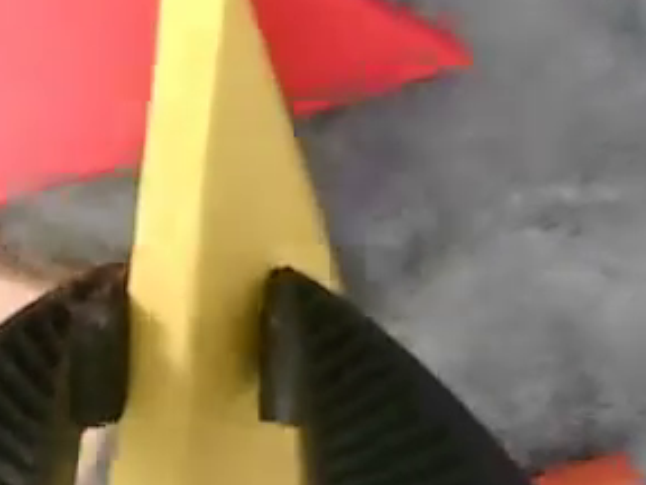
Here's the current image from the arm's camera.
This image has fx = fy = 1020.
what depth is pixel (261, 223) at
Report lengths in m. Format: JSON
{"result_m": 0.125}
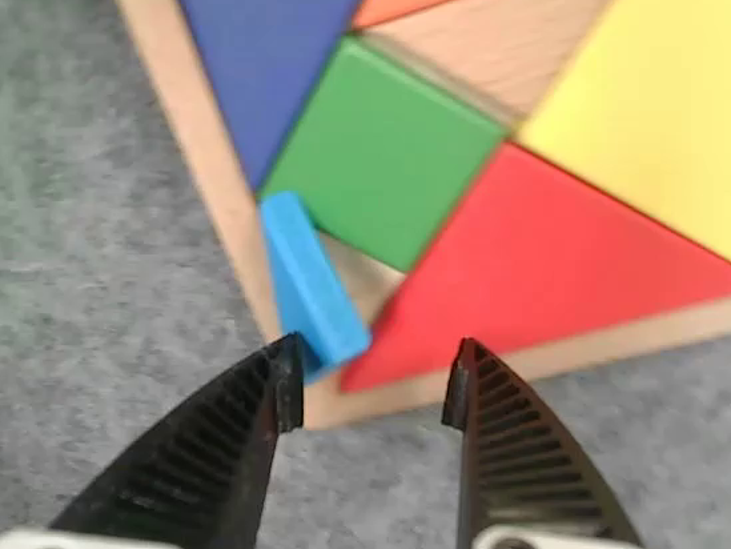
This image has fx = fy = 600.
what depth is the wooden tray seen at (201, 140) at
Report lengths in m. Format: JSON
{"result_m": 0.113}
